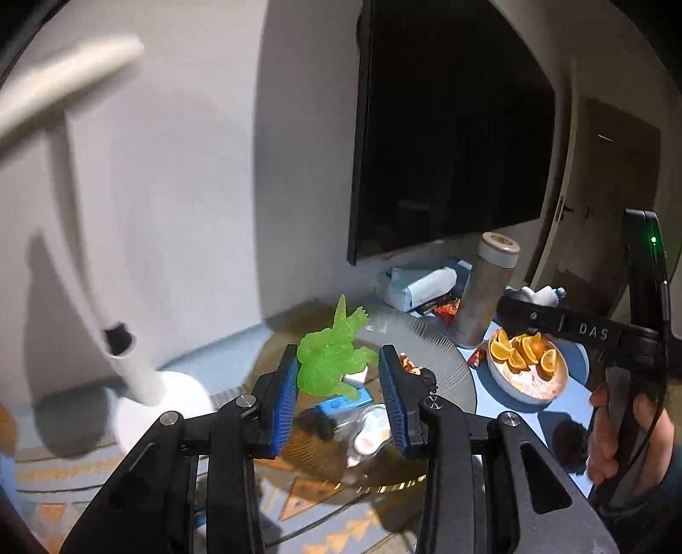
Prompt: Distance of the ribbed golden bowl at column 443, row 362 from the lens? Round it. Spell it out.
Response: Thirty-four centimetres.

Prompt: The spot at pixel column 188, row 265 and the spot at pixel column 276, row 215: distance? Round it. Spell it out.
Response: Fourteen centimetres.

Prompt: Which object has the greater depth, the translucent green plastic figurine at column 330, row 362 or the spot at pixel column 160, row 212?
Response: The spot at pixel column 160, row 212.

